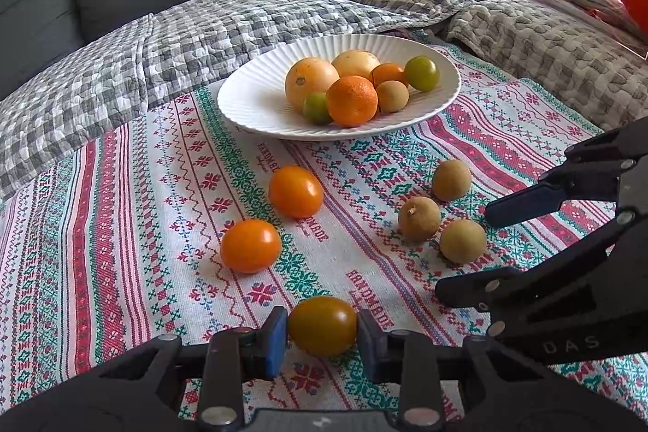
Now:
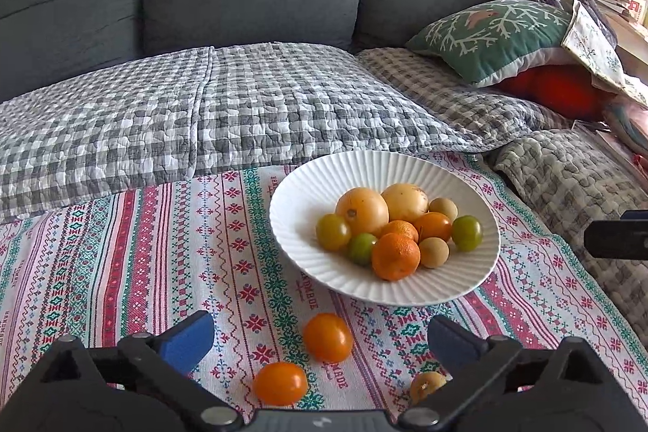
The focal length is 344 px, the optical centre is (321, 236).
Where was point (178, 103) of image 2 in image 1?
[122, 54]
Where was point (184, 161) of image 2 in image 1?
[136, 98]
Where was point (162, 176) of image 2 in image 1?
[117, 119]
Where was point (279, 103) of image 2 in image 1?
[218, 26]
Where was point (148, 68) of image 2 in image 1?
[93, 48]
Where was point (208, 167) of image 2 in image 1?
[160, 98]
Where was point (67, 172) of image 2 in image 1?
[29, 146]
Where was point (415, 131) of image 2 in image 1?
[356, 18]
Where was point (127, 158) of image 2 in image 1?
[82, 112]
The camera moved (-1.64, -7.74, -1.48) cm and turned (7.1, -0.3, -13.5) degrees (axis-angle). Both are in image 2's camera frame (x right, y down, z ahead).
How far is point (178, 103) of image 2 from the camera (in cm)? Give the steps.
Same point in image 1: (122, 54)
Lens distortion: too large to triangulate
Depth by eye: about 40.5 cm
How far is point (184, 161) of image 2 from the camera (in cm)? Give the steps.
Same point in image 1: (136, 98)
Lens distortion: too large to triangulate
Depth by eye: about 37.5 cm
